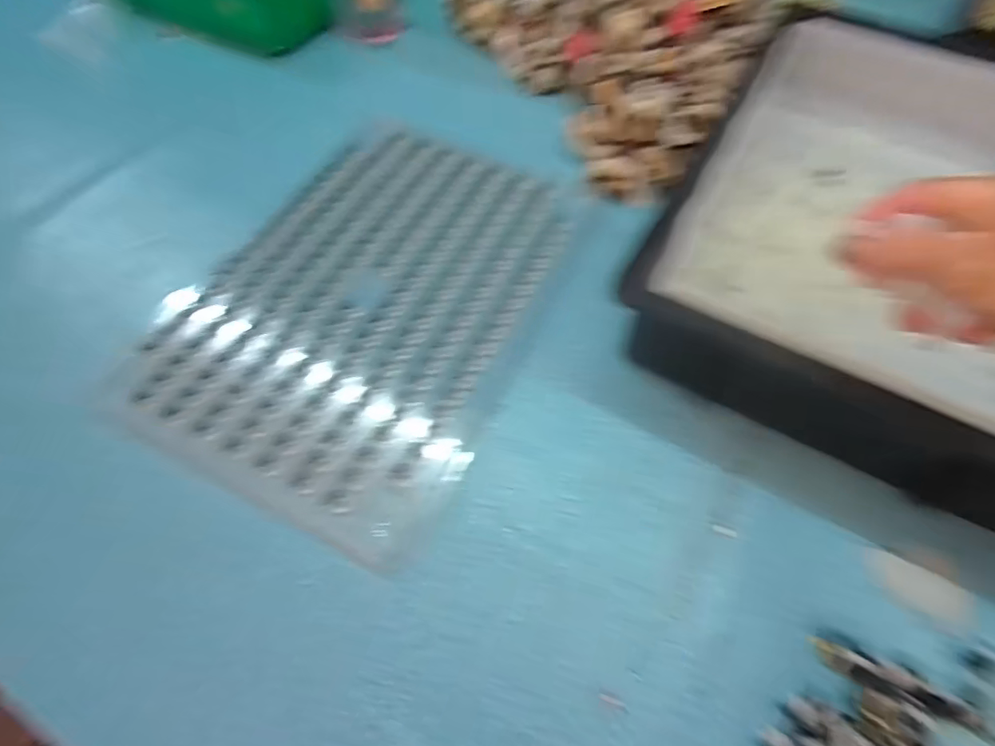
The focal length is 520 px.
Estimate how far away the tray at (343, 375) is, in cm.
42.6
